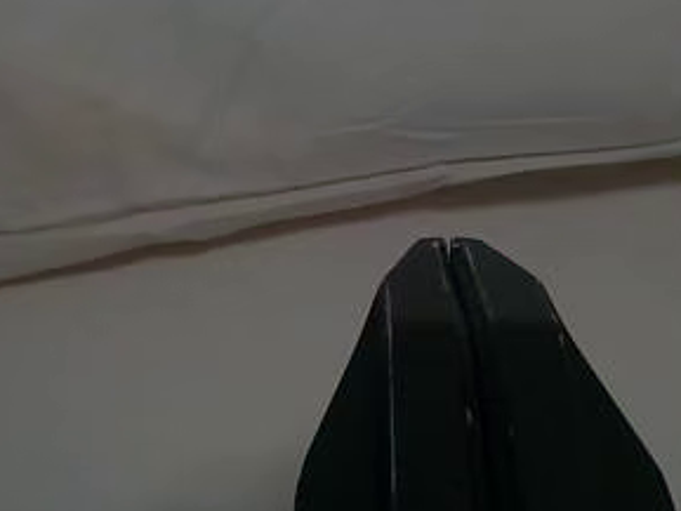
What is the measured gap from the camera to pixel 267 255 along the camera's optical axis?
356mm

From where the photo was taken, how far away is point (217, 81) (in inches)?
12.24

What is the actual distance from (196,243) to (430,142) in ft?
0.330

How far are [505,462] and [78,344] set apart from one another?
297 millimetres

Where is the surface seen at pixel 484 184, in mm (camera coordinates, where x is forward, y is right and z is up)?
(360, 54, 27)

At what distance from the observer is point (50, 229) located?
33.6cm

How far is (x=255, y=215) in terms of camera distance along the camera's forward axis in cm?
33.7

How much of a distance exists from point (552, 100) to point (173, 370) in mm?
159

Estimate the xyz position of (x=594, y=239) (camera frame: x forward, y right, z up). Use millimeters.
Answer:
(350, 93, 6)

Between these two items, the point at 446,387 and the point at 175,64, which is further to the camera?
the point at 175,64

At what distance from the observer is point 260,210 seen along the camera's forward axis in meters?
0.333

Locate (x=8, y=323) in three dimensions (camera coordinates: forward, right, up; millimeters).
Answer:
(358, -120, -24)

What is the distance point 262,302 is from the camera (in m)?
0.348

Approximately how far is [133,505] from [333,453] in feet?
0.864

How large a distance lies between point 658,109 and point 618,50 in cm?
2.5

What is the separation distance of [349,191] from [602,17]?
0.332 feet

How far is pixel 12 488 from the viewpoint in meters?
0.334

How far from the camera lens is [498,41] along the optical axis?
0.302 meters

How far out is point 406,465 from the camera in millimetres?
74

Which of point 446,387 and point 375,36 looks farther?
point 375,36
